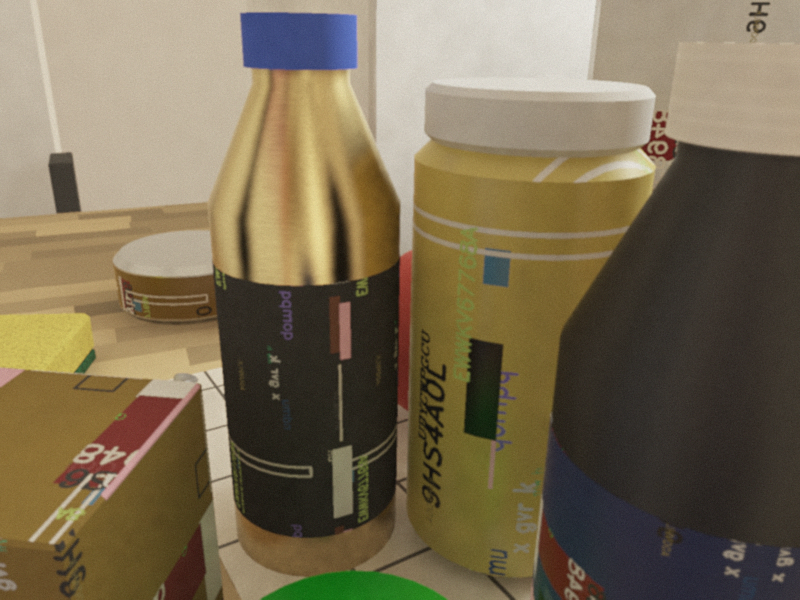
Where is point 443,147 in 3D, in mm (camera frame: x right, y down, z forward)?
(11, -40, 175)

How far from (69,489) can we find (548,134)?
12.5 cm

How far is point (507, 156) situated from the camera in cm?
16.3

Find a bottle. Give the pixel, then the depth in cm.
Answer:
(307, 303), 17.5 cm

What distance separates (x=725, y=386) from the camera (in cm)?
8.8

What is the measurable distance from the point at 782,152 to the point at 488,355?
3.98 inches

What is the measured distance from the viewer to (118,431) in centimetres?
14.6

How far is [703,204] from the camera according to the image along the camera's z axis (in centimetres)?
9.3

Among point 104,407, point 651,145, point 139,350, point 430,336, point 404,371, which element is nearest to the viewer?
point 104,407

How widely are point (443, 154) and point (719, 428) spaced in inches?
4.15

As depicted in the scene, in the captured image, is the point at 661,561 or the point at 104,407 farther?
the point at 104,407

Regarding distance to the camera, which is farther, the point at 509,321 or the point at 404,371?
the point at 404,371

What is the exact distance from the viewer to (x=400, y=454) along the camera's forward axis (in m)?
0.269

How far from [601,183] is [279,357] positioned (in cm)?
9.3

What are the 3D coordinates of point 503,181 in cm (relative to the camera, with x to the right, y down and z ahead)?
(2.5, -2.8, 16.0)

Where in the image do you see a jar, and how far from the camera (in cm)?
(506, 291), 16.9 cm

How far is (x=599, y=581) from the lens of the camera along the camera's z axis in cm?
10.7

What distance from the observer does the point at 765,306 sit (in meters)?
0.087

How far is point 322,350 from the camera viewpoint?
180 millimetres
